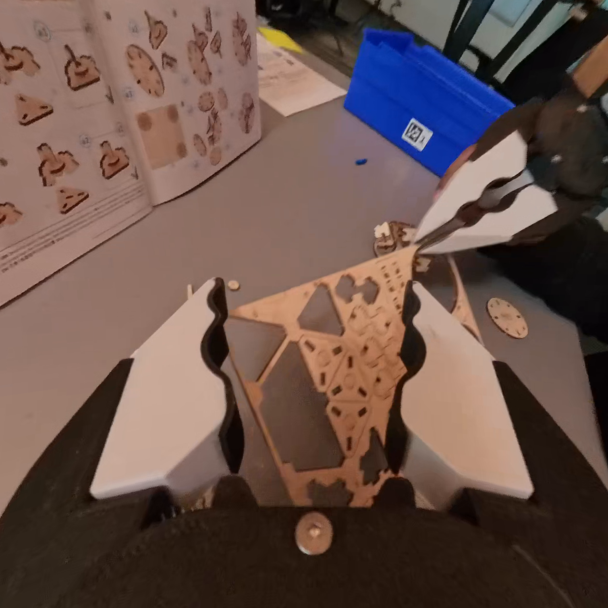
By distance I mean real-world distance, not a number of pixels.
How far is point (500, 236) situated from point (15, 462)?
11.59 inches

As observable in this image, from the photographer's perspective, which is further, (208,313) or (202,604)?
(208,313)

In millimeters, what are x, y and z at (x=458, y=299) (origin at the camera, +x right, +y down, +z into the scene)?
(114, -3, 229)

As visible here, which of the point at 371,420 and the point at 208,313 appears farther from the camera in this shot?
the point at 371,420

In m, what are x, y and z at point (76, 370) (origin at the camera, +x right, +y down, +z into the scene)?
(-0.120, 0.036, 0.176)

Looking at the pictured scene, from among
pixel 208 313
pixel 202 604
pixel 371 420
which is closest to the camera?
pixel 202 604

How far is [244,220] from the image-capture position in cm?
29.4

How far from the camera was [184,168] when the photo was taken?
0.906 ft

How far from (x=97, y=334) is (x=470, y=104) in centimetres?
51.4

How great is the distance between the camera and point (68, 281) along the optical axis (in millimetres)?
205

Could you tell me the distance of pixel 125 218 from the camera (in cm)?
24.0

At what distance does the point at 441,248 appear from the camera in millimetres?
214

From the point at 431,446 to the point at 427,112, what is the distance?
540mm

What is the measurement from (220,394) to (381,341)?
0.382 feet

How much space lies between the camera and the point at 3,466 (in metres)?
0.144

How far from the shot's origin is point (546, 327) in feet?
1.196

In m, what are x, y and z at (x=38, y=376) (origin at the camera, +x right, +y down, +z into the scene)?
(-0.134, 0.038, 0.169)

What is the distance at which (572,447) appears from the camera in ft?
0.207

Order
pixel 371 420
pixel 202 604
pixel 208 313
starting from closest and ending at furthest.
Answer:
pixel 202 604 → pixel 208 313 → pixel 371 420

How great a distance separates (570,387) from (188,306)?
384mm

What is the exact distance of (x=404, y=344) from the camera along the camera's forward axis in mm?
110

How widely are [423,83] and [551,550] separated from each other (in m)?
0.557

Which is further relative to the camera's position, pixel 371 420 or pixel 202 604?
pixel 371 420
